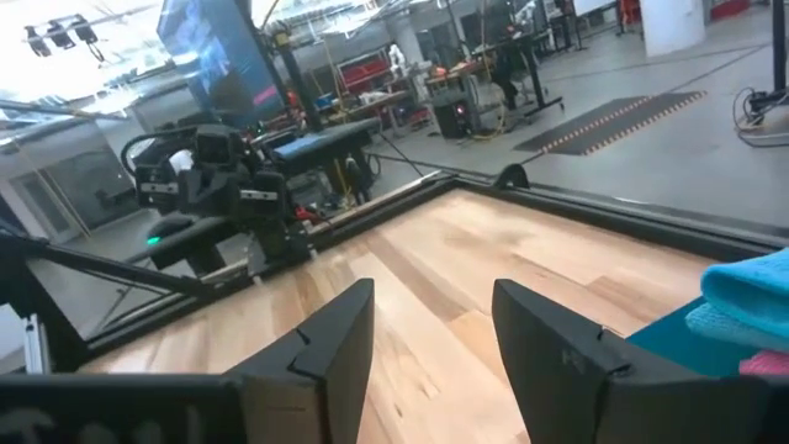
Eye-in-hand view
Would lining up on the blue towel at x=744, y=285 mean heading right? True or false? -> true
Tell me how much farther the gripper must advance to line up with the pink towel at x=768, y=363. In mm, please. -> 44 millimetres
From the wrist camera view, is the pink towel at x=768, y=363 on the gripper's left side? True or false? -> false
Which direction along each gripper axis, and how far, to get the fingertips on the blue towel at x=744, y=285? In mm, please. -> right: 138 millimetres, then down: 28 millimetres, then forward: 53 millimetres
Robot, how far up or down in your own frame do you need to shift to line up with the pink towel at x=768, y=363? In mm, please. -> down: 60 millimetres
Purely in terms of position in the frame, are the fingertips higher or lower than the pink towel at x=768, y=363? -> higher
